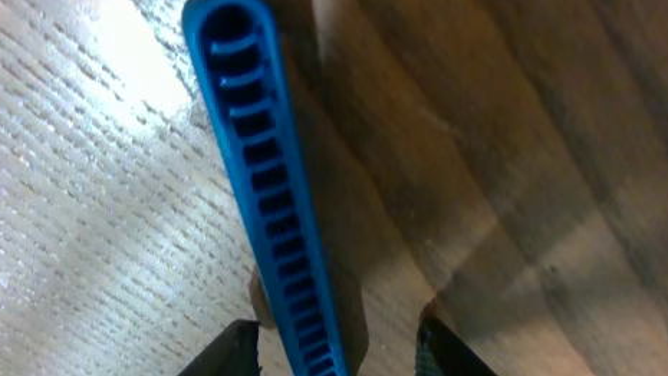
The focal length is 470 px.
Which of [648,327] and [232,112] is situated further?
[648,327]

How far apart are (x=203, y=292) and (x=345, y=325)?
3.1cm

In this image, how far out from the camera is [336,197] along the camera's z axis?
8.1 cm

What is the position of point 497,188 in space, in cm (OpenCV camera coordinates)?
(2.7, 0.0, 7.7)

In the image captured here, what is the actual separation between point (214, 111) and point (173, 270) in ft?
0.147

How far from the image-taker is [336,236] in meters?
0.086

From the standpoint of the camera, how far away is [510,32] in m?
0.063

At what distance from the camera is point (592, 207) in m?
0.078

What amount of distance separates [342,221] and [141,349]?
6.4 centimetres

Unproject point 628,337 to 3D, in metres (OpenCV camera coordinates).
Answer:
(0.059, 0.030, 0.095)

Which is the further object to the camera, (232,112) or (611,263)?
(611,263)

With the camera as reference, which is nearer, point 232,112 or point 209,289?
point 232,112

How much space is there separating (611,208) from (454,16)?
1.68 inches

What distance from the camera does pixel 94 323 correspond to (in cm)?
10.8

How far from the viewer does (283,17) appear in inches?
2.54

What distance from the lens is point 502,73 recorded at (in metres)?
0.067

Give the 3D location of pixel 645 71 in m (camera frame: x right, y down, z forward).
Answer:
(0.043, -0.016, 0.065)

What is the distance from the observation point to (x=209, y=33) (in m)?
0.060

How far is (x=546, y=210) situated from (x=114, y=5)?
0.246 feet

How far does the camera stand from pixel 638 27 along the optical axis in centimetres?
6.2

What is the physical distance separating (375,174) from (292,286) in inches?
1.01
